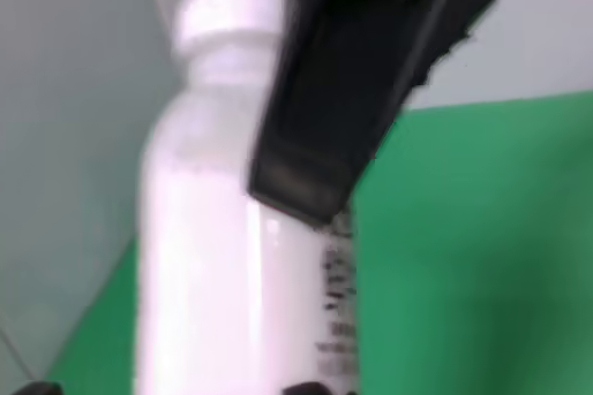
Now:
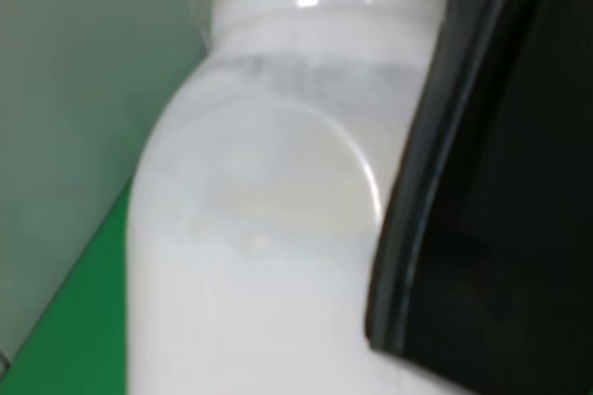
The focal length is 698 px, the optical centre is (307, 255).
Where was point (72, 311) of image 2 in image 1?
[91, 332]
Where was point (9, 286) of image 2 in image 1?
[38, 311]
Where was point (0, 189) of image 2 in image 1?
[30, 228]
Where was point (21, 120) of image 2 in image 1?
[46, 171]
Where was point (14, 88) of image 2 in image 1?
[40, 145]
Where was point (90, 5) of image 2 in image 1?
[98, 77]
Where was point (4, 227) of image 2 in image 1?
[33, 260]
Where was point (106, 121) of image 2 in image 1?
[114, 172]
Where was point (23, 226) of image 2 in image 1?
[49, 260]
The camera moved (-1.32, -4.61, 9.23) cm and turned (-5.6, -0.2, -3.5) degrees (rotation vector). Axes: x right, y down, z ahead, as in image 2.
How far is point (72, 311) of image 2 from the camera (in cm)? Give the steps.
Match in image 1: (91, 332)
Lens distortion: small
With the camera's turn undone = (91, 332) rotated by (5.6, 0.2, 3.5) degrees = (93, 250)
Parallax in y = 250 − 311 = -61 px
Pixels from centre = 250 − 255 = -5 px
Depth = (focal length × move down − pixels from centre × move ahead) / parallax = (698 × (-4.61) − (-5) × 9.23) / (-61) = (-3217.78 − (-46.15)) / (-61) = -3171.63 / (-61) = 52.0 cm
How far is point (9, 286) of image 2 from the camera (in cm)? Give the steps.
Match in image 1: (38, 311)
Lens distortion: small
With the camera's turn undone = (38, 311) rotated by (5.6, 0.2, 3.5) degrees = (40, 226)
Parallax in y = 226 − 286 = -60 px
Pixels from centre = 226 − 255 = -29 px
Depth = (focal length × move down − pixels from centre × move ahead) / parallax = (698 × (-4.61) − (-29) × 9.23) / (-60) = (-3217.78 − (-267.67)) / (-60) = -2950.11 / (-60) = 49.2 cm
